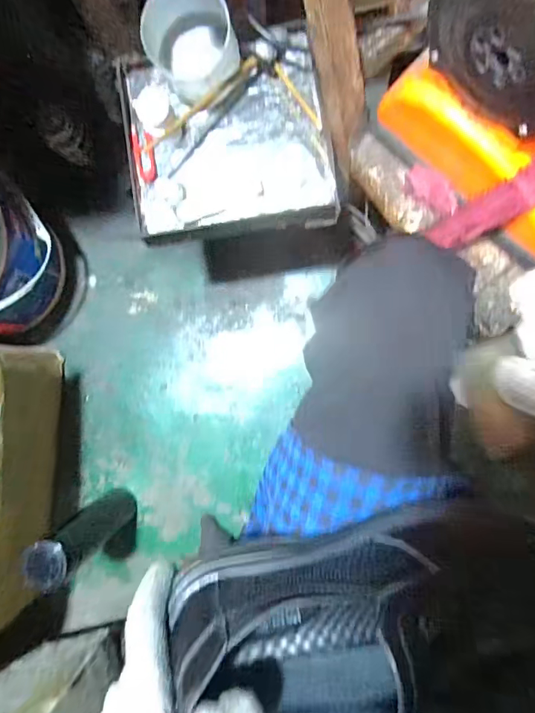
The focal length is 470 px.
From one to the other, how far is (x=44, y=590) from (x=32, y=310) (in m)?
0.408

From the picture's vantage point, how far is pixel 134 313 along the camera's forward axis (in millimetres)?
802

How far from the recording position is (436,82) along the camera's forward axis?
0.392 metres

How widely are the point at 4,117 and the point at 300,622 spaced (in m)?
0.783

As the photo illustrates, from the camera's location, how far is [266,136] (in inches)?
20.95

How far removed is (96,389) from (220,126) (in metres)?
0.483

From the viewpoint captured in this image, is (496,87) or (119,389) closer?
(496,87)

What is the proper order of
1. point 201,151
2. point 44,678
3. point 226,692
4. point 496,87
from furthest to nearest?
1. point 44,678
2. point 201,151
3. point 496,87
4. point 226,692

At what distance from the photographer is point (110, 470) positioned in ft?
2.595

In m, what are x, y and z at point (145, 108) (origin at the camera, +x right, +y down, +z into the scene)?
(-0.132, -0.268, 0.503)

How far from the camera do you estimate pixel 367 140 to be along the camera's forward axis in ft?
1.635

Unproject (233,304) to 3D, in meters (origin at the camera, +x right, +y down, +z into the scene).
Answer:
(-0.057, -0.089, 0.790)

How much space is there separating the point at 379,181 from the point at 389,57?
4.43 inches

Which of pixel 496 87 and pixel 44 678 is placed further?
pixel 44 678

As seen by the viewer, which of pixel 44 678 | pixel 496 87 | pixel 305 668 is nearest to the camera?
pixel 305 668

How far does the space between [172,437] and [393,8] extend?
2.117ft

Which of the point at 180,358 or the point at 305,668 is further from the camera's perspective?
the point at 180,358

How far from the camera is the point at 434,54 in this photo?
1.218ft

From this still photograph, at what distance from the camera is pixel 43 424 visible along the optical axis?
72.8 cm

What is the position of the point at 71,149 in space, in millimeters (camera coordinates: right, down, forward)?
(-313, -330, 743)

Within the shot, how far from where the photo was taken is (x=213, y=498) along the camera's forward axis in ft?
2.571

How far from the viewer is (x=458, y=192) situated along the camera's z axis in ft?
1.486

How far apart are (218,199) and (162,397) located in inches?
15.08
